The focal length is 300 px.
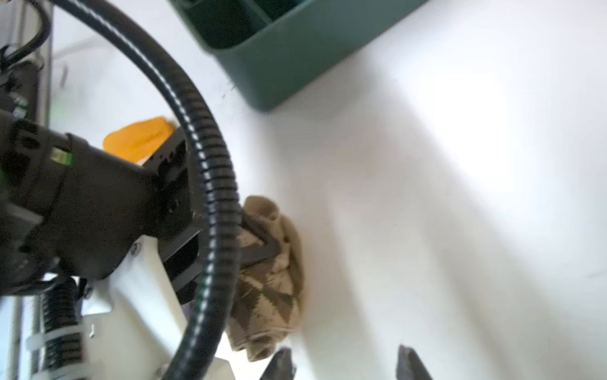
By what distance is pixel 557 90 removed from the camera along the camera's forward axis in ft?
0.838

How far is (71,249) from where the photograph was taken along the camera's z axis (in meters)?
0.141

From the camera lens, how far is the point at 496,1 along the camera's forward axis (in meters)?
0.318

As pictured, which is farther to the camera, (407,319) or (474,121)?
(474,121)

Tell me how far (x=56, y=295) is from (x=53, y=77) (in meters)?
0.431

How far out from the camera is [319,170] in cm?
28.8

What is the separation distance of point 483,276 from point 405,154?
0.116m

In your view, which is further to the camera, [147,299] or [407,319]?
[407,319]

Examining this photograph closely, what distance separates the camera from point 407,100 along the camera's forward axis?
29.4 centimetres

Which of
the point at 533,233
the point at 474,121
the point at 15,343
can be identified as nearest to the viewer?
the point at 533,233

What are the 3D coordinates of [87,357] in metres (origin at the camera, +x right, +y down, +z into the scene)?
(-0.084, 0.062, 0.132)

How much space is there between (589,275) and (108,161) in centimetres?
30.1

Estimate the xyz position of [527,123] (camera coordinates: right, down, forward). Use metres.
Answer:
(0.201, -0.056, 0.250)

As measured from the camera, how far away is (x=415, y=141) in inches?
10.74

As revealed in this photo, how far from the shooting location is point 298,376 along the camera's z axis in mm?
221

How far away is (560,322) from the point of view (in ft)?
0.613

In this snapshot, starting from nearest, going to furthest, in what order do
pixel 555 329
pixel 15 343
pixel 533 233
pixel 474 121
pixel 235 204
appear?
pixel 235 204, pixel 555 329, pixel 533 233, pixel 474 121, pixel 15 343

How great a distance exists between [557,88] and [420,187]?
0.519ft

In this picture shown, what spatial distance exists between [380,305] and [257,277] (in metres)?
0.094

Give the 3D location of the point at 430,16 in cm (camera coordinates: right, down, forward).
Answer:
(14.5, -18.4, 33.4)

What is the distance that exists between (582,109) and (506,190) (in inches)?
4.15

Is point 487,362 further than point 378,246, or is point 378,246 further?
point 378,246

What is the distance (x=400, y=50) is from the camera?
0.324 metres
